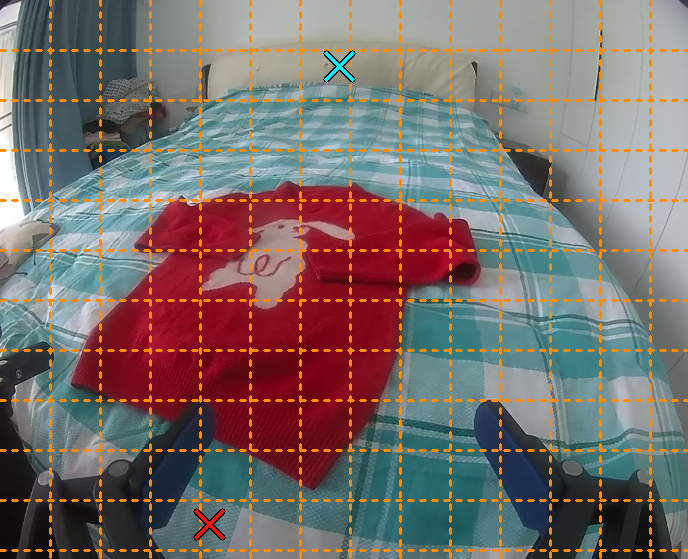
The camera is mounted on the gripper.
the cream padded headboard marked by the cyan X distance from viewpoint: 56.9 inches
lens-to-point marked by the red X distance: 6.0 inches
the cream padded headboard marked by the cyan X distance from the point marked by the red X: 75.2 inches
